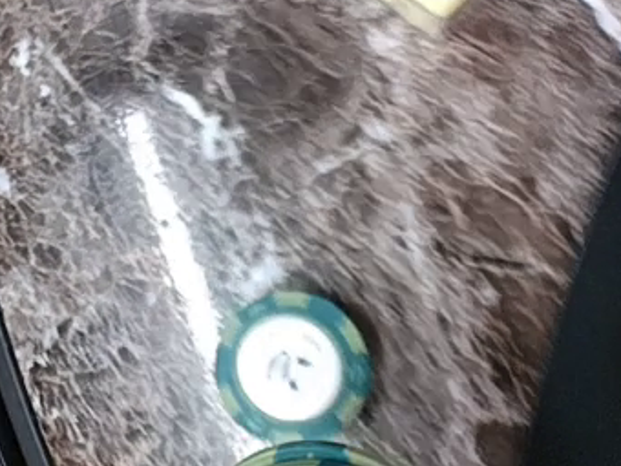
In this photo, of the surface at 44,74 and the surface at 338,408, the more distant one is the surface at 44,74.
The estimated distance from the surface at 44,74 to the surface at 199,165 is 6.3 centimetres.
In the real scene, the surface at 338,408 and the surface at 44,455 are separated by 9.6 centimetres, point to point.
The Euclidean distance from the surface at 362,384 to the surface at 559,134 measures 8.4 centimetres.
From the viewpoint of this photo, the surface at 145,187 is 17.4 centimetres away.
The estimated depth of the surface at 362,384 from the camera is 15.2 centimetres.
